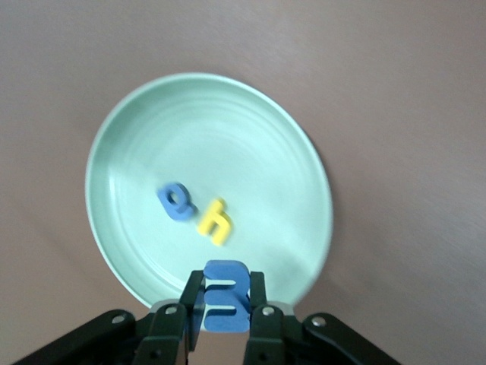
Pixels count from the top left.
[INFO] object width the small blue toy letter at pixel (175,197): 1.0 inches
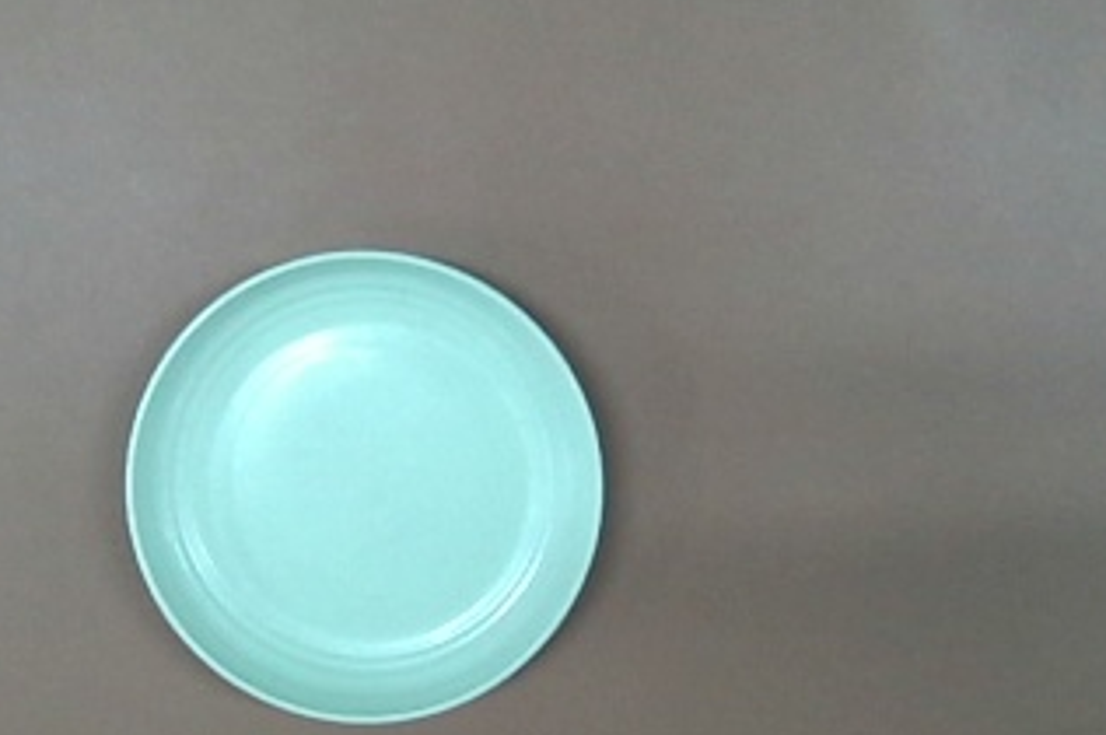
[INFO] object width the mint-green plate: 7.8 inches
